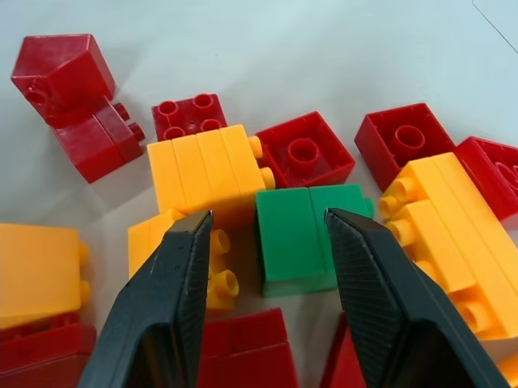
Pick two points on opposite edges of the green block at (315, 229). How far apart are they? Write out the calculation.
True size ≈ 3.6 cm
Opposite edges: (312, 188), (321, 291)
Apparent size = √((321 - 312)² + (291 - 188)²) = 103 px
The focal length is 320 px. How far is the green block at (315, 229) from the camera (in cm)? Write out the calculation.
Depth = focal length × true size / apparent size = 320 × 3.6 / 103 = 11.2 cm
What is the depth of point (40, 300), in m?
0.10
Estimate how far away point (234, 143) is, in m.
0.12
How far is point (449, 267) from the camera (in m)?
0.10
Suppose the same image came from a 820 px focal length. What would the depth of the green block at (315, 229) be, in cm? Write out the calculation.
Depth = focal length × true size / apparent size = 820 × 3.6 / 103 = 28.7 cm
